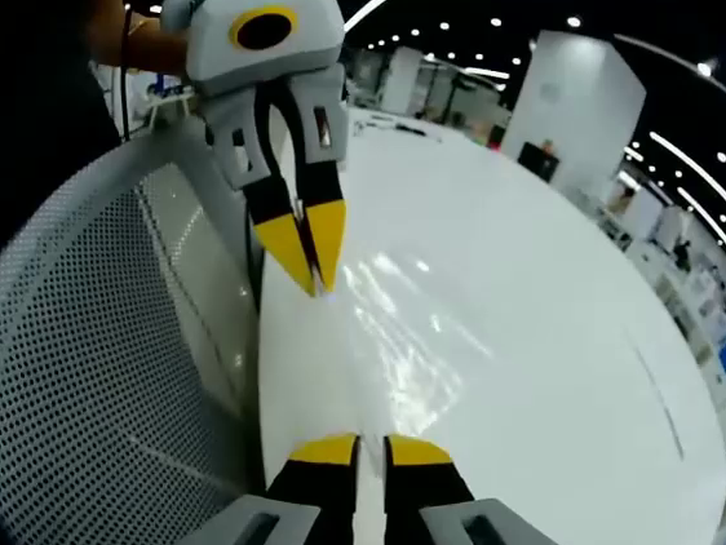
The picture puts the point at column 296, row 425 at a depth of 6.2 inches.
Relative to the camera, the point at column 265, row 255 sits at a depth of 11.1 inches.
In this image, the depth of the point at column 450, row 78 is roughly 160.7 inches.
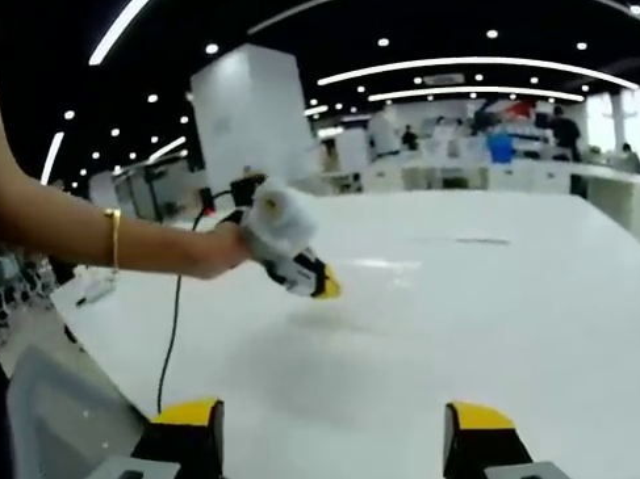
The picture puts the point at column 96, row 281 at a depth of 28.1 inches.
Relative to the camera, the point at column 358, row 454 sits at a depth of 7.1 inches.
In this image, the depth of the point at column 429, row 215 is roughly 31.3 inches.
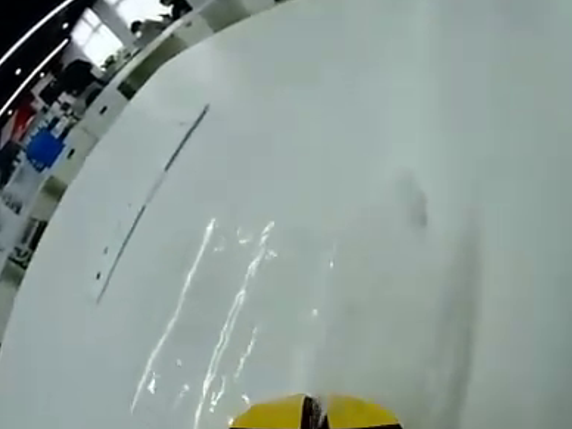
The picture puts the point at column 196, row 185 at a depth of 12.1 inches.
Relative to the camera, the point at column 297, row 413 sits at a depth of 3.2 inches.
In this image, the depth of the point at column 347, row 279 is roughly 6.5 inches.
